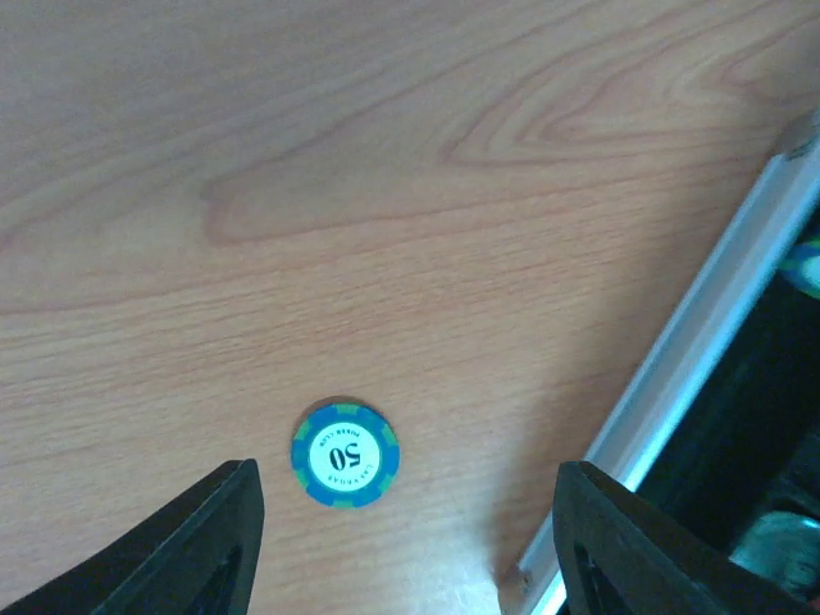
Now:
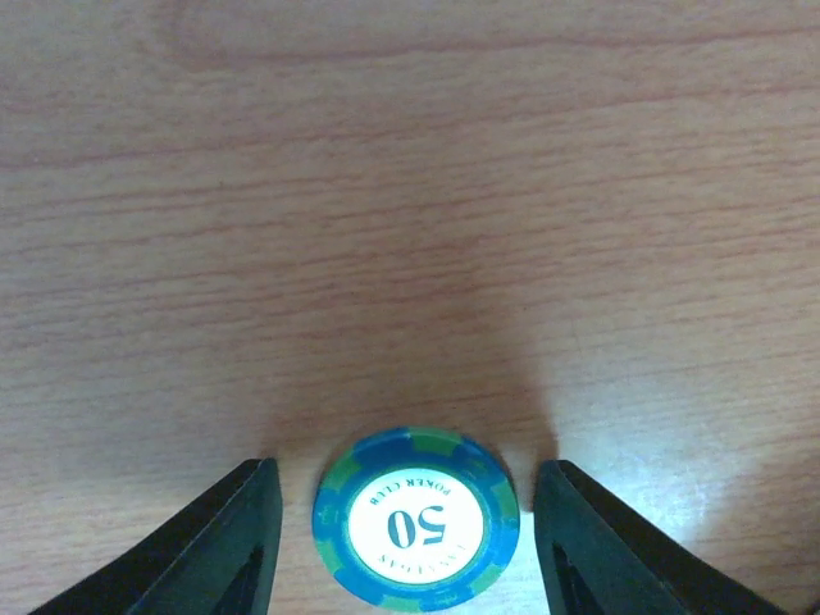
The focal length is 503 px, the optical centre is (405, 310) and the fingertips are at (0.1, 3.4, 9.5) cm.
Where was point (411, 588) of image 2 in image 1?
[347, 494]
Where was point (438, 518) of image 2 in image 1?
[355, 450]
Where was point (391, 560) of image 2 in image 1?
[334, 478]
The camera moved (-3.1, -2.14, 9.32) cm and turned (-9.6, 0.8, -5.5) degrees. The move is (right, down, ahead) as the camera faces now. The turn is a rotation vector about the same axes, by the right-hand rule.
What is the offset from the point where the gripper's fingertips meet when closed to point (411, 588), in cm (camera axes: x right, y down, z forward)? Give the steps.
Match in image 1: (347, 494)
Lens distortion: small
Corrected for the turn = (347, 494) rotated by (9.6, -0.8, 5.5) degrees = (330, 397)
Disparity in y = 397 - 588 = -191 px
Pixels from centre = 397 - 310 = 87 px
Depth = (focal length · move down - pixels from centre · move ahead) / disparity = (503 · (-2.14) - 87 · 9.32) / (-191) = (-1076.42 - 810.84) / (-191) = -1887.26 / (-191) = 9.9 cm
Right of the camera = (x - centre x) · depth / focal length = (411 - 405) · 9.9 / 503 = 0.1 cm
Down from the camera = (y - centre y) · depth / focal length = (588 - 310) · 9.9 / 503 = 5.5 cm
From the fingertips = (right, down, depth) - fingertips = (0.1, 5.5, 9.9) - (0.1, 3.4, 9.5) = (0.0, 2.1, 0.4) cm
Is that point where the fingertips would close? no
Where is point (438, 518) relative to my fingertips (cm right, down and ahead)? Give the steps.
Match in image 1: (355, 450)
Lens distortion: small
Corrected for the turn = (355, 450) rotated by (9.6, -0.8, 5.5) degrees = (341, 357)
Disparity in y = 357 - 518 = -161 px
Pixels from centre = 357 - 310 = 47 px
Depth = (focal length · move down - pixels from centre · move ahead) / disparity = (503 · (-2.14) - 47 · 9.32) / (-161) = (-1076.42 - 438.04) / (-161) = -1514.46 / (-161) = 9.4 cm
Right of the camera = (x - centre x) · depth / focal length = (438 - 405) · 9.4 / 503 = 0.6 cm
Down from the camera = (y - centre y) · depth / focal length = (518 - 310) · 9.4 / 503 = 3.9 cm
From the fingertips = (right, down, depth) - fingertips = (0.6, 3.9, 9.4) - (0.1, 3.4, 9.5) = (0.5, 0.5, -0.1) cm
Is that point where the fingertips would close? yes
